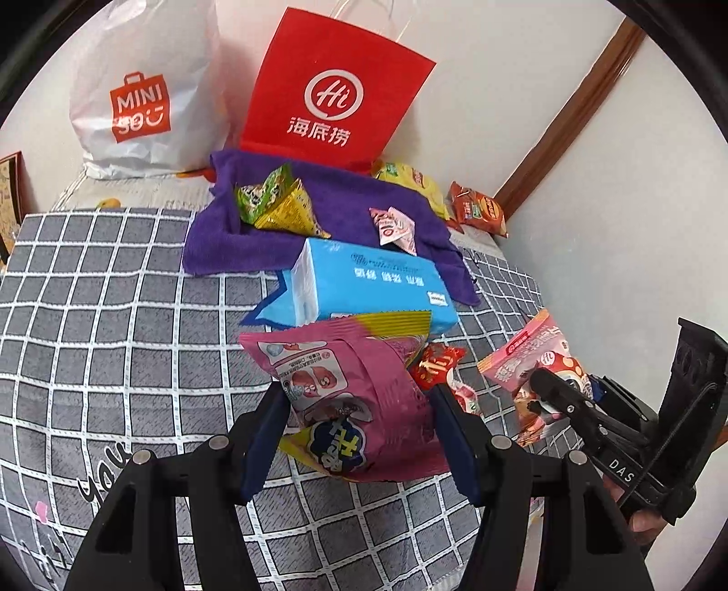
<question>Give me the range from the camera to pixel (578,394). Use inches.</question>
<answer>5.4</answer>
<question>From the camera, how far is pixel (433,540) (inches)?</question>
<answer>7.4</answer>
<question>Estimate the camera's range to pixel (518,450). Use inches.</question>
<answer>2.6</answer>
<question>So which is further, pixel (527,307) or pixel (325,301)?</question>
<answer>pixel (527,307)</answer>
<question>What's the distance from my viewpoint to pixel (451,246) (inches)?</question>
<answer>16.0</answer>
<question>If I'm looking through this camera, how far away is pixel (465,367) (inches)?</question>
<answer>12.9</answer>
